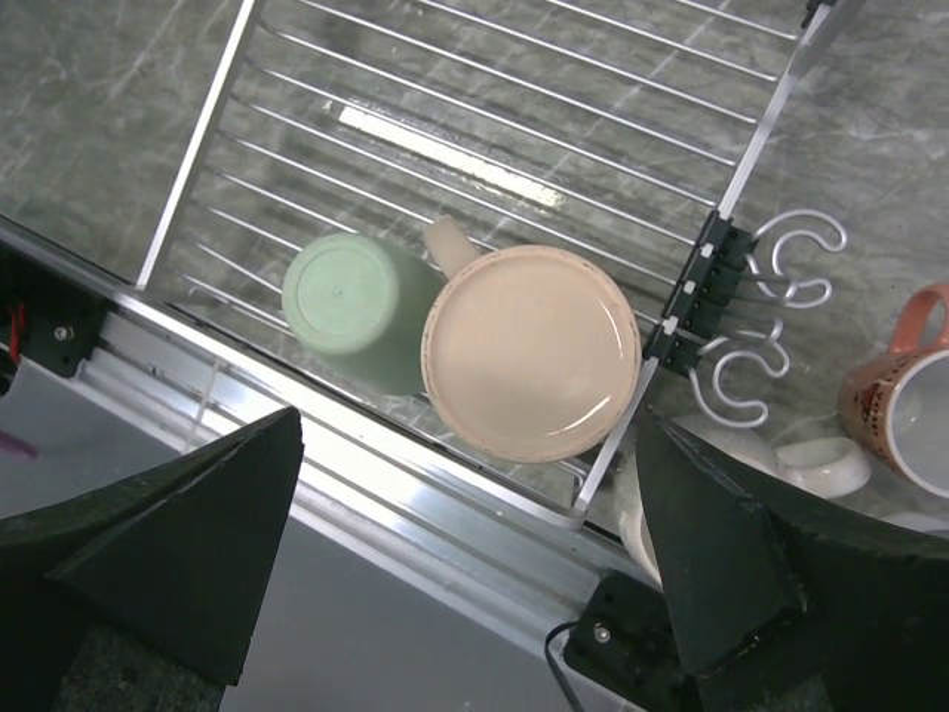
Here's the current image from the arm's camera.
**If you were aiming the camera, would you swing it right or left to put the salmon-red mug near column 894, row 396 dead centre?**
right

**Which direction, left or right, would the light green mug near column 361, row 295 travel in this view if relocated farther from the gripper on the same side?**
left

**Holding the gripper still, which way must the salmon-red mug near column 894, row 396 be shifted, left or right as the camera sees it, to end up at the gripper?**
left

